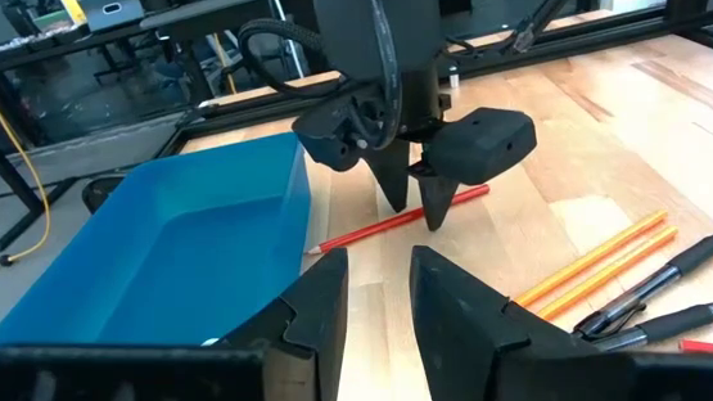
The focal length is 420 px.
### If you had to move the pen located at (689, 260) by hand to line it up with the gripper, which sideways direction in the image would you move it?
Left

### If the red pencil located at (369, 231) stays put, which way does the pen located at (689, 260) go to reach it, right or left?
Left

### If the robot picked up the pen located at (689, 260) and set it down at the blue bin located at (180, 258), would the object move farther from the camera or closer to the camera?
Farther

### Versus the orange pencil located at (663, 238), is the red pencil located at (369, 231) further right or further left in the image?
Left

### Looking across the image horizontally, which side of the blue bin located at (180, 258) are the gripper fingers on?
Right

